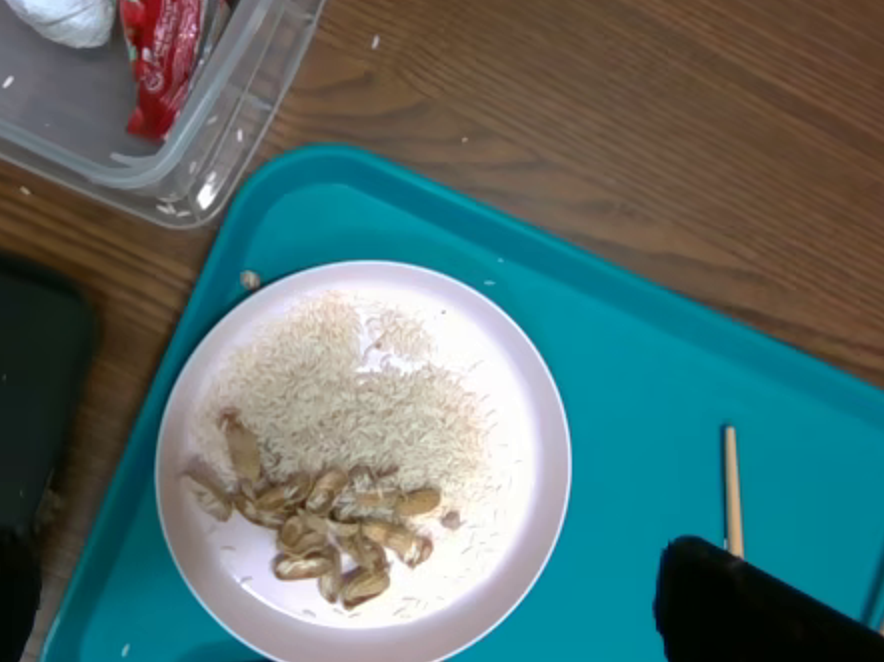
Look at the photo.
(1) If this photo were printed on thin paper and viewed from the back against a light, which side would the white tissue be on, left or right?
[A] left [B] right
Solution: B
(2) If the white tissue were nudged away from the picture's centre line, which way would it travel, right or left?
[A] left [B] right
Solution: A
